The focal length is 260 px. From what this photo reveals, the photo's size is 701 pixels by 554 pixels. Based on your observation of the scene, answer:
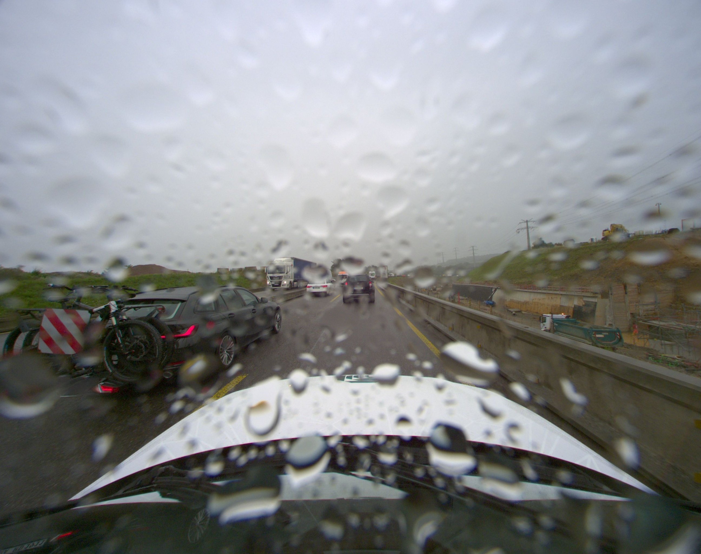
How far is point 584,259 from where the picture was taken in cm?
5910

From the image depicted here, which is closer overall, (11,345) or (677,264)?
(11,345)

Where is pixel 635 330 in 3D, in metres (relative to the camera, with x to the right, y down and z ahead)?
(41.61, 8.15, 38.95)

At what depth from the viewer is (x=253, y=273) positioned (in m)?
53.7

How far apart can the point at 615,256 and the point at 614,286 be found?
1497cm

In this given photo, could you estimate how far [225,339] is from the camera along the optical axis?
4.53 meters

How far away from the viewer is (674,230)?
49.5 meters

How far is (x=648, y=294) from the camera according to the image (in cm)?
4068

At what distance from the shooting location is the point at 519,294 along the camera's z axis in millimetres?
67573

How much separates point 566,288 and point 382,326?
6137cm

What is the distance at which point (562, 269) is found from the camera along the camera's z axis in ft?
204

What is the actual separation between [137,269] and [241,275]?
16.7 metres

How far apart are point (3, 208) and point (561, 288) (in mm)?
63886

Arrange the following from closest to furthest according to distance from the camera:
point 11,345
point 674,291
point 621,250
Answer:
point 11,345
point 674,291
point 621,250

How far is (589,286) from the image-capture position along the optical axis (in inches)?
1875

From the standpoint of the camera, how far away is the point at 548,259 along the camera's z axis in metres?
75.0

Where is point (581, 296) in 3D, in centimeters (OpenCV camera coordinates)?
(3907, 353, 4536)

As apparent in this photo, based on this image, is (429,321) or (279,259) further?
(279,259)

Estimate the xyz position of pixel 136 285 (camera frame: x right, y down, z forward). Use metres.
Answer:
(-20.13, 0.88, 24.08)

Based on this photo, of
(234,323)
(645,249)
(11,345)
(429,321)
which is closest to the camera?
(11,345)

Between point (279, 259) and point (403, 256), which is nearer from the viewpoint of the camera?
point (279, 259)

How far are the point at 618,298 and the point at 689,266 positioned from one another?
40.3 feet

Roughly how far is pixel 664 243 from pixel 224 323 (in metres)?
70.4
